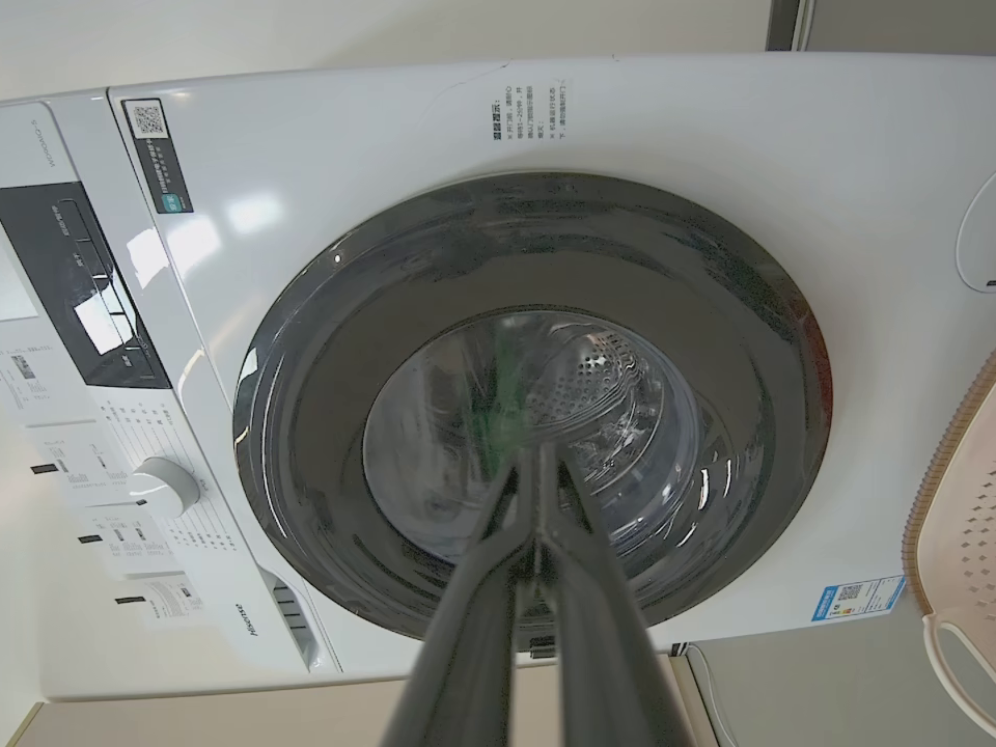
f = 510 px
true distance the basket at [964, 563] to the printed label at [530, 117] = 492 mm.
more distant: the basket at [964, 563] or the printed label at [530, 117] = The basket.
